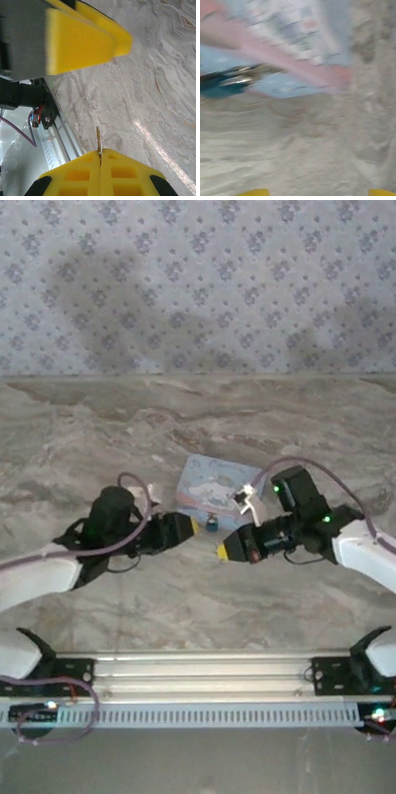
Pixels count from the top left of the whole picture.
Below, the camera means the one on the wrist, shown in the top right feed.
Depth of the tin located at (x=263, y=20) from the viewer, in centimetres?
around 13.4 cm
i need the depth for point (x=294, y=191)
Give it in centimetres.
around 24.8 cm
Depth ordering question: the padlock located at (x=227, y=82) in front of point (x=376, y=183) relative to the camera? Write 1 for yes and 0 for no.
1
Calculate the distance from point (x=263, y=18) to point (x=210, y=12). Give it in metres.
around 0.033 m
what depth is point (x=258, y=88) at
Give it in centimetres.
around 20.5 cm
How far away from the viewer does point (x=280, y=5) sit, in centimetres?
around 14.7 cm
